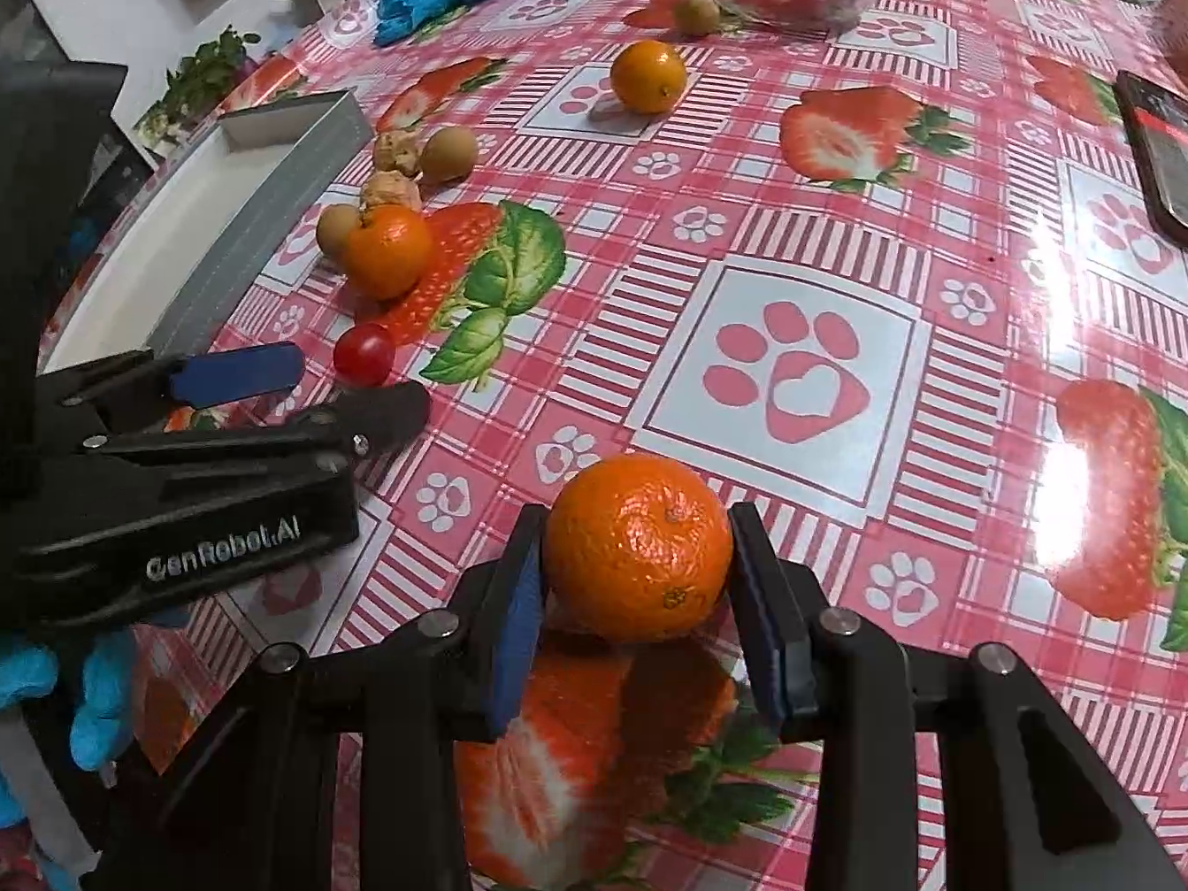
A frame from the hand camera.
In a mirrored, selfie-style preview of this shot, which way from the small red fruit at column 366, row 348 is the large orange at column 637, row 551: left or right?
Answer:
left
If the arm reached for the image centre instead of the small red fruit at column 366, row 348, which way would it need to shift to reach the small red fruit at column 366, row 348, left or right?
Answer:
left
Moving straight at a fixed speed, which of the large orange at column 637, row 551 or the small red fruit at column 366, row 348 would take the camera fewer seconds to touch?
Answer:
the large orange
